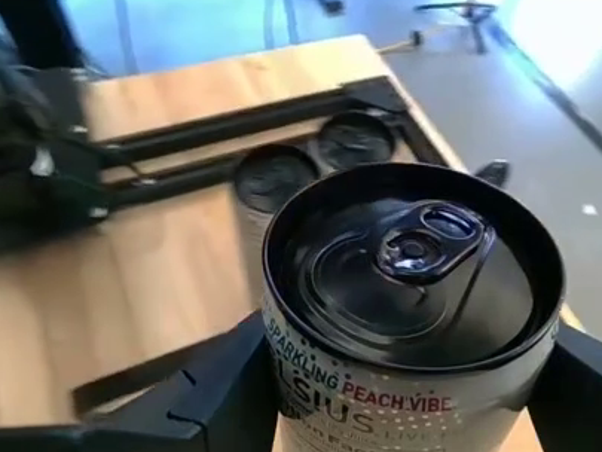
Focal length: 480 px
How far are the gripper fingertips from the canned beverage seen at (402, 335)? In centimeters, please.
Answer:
About 3.6 centimeters.
